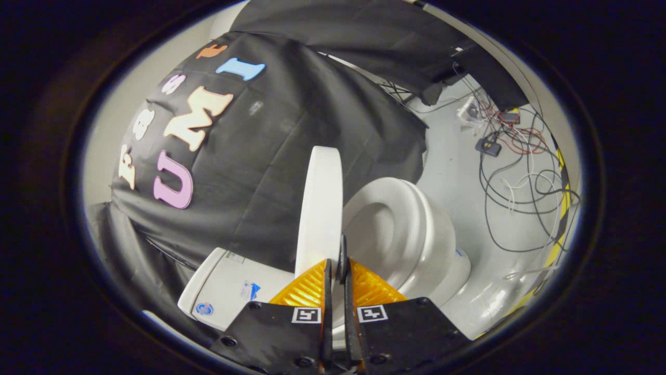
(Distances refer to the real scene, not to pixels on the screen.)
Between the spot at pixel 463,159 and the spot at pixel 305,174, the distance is 71.5 centimeters.
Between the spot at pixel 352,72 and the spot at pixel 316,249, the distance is 100.6 centimeters.
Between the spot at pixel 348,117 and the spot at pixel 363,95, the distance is 17.8 centimeters.
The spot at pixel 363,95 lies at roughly 73.9 centimeters from the camera.
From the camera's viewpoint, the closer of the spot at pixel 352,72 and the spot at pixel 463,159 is the spot at pixel 463,159.
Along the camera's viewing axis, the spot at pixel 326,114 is 73.2 centimeters out.
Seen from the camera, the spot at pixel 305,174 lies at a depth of 76.0 centimeters.
